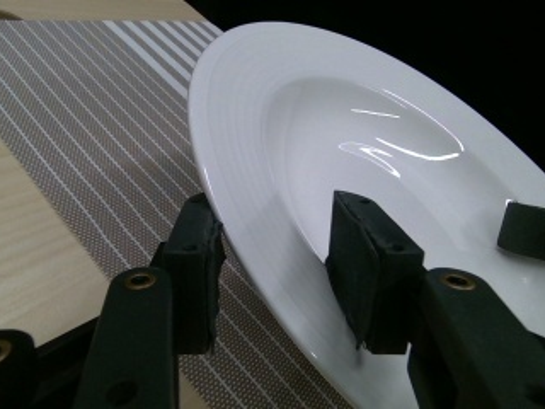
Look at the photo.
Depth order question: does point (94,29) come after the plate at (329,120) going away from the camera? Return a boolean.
True
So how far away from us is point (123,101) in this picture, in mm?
281
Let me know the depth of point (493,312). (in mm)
64
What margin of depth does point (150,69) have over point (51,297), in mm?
162
